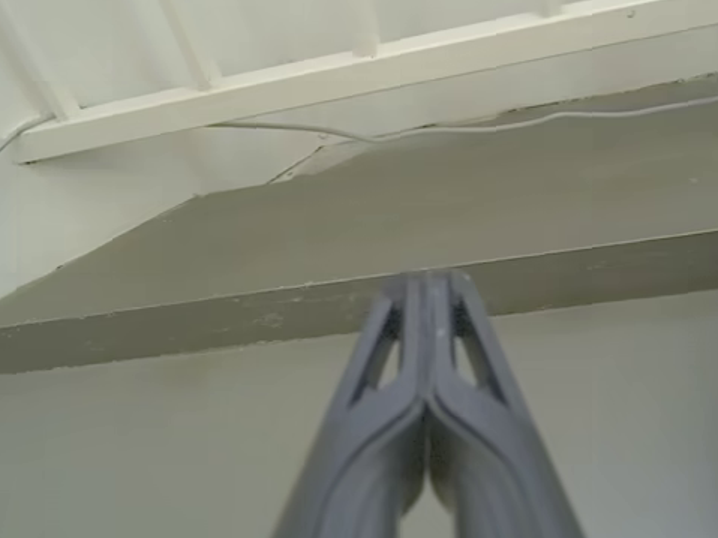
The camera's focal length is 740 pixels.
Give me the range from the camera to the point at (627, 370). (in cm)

65.6

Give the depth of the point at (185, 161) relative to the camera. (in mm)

1028

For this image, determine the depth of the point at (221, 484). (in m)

0.705

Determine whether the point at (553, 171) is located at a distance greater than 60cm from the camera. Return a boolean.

True

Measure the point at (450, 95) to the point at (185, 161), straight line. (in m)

0.379

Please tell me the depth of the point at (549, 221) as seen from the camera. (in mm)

745

